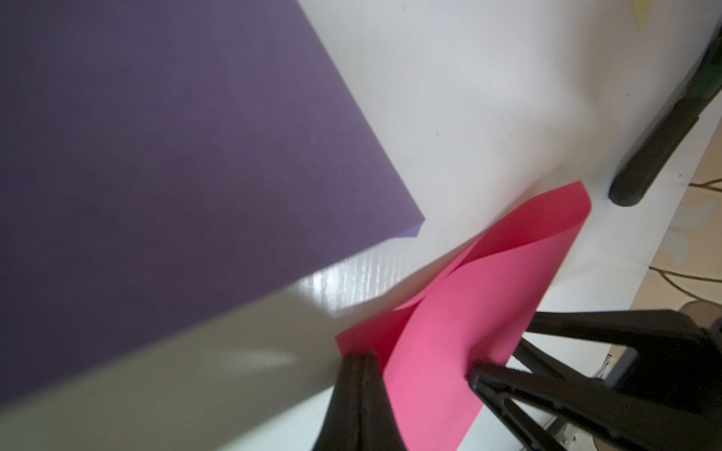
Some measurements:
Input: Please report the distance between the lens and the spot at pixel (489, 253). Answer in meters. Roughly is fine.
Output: 0.11 m
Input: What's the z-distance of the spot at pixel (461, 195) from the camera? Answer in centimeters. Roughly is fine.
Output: 10 cm
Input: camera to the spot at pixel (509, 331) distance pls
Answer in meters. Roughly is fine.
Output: 0.14 m
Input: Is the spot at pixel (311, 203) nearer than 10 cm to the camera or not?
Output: Yes
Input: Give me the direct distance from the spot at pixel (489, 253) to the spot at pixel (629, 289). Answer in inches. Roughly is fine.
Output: 17 in
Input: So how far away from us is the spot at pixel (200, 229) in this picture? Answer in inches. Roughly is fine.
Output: 2 in
